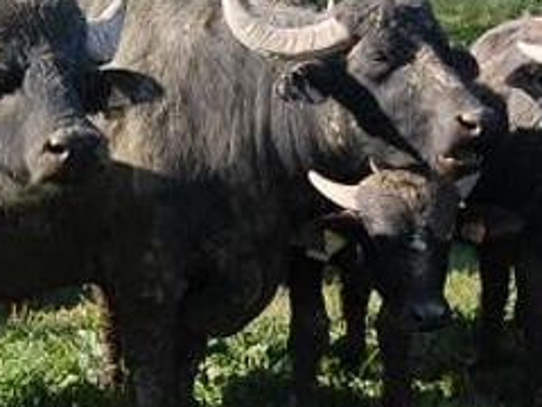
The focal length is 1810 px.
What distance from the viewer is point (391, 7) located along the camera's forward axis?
794 cm

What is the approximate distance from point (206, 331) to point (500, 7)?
10516 millimetres

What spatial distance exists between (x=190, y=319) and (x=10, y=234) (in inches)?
37.2

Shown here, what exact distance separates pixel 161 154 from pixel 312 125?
693 millimetres

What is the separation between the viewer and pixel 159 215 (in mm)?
8063

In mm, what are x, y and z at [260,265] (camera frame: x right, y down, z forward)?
(-46, 282, 8218)

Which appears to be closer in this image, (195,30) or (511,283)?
(195,30)

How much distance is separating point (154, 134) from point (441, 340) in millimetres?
2296

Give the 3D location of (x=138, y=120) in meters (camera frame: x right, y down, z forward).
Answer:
(-0.60, -0.37, 8.19)

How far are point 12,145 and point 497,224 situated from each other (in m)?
2.53

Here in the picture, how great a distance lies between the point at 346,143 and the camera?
8.08m

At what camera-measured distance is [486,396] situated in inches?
334

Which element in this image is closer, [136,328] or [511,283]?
[136,328]

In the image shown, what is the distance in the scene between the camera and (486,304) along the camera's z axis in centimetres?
922

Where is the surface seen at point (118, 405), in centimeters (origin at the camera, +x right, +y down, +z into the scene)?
(-71, 94, 840)

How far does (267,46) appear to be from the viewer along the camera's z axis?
26.2ft

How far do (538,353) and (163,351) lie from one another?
1.78m

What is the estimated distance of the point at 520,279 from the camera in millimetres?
8586

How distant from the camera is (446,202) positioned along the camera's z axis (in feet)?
26.0

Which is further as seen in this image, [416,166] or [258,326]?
[258,326]

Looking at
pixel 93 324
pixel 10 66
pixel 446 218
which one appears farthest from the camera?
pixel 93 324

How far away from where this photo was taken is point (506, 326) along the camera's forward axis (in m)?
9.68

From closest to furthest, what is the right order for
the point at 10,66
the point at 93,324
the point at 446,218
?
the point at 10,66 < the point at 446,218 < the point at 93,324
